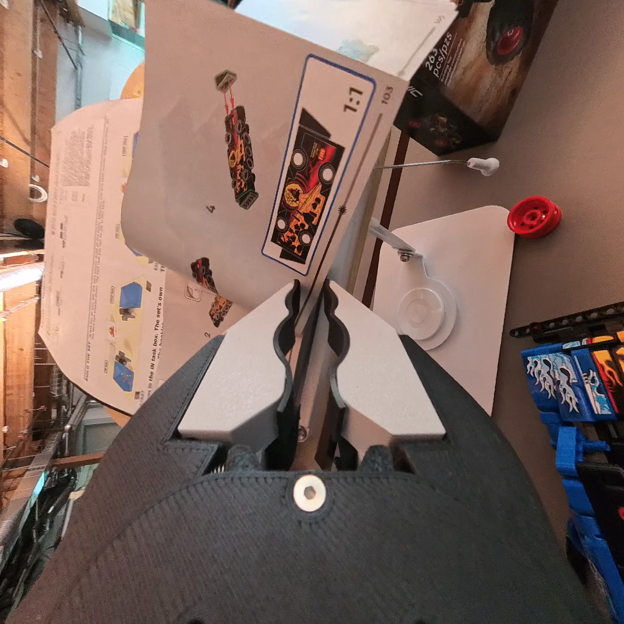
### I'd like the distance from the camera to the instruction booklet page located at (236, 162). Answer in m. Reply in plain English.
In this image, the depth of the instruction booklet page located at (236, 162) is roughly 0.127 m.

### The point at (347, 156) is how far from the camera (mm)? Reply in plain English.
From the lens, the point at (347, 156) is about 106 mm away.

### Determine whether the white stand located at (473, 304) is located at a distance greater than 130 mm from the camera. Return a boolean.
True

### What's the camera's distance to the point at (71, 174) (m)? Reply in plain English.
The range from the camera to the point at (71, 174) is 0.278 m.

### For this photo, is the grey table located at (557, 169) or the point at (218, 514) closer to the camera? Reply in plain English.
The grey table located at (557, 169) and the point at (218, 514) differ in depth, and the closer of them is the point at (218, 514).

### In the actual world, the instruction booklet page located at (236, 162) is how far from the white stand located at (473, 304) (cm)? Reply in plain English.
The 3D distance between the instruction booklet page located at (236, 162) and the white stand located at (473, 304) comes to 25.0 cm.

